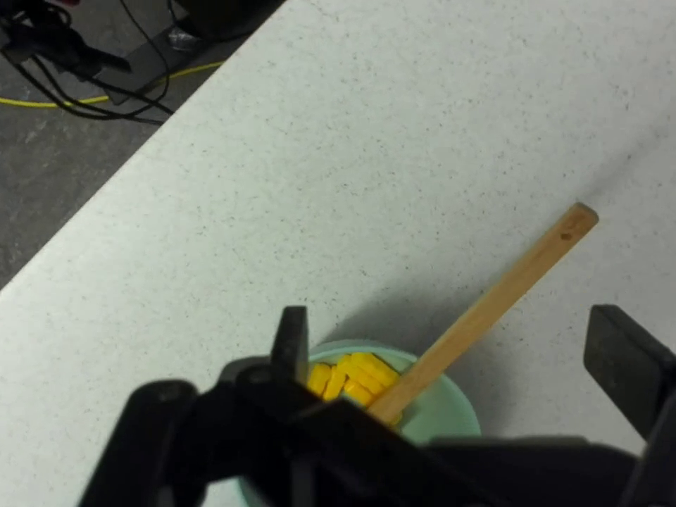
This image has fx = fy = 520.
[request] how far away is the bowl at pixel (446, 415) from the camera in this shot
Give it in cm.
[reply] 40.8
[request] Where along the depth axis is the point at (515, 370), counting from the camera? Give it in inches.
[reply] 16.7
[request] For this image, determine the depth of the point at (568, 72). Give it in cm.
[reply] 36.9
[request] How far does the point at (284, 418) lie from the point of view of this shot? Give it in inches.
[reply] 3.8
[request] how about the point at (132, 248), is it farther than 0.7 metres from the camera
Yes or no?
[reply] no
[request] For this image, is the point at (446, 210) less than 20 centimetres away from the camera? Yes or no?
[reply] no
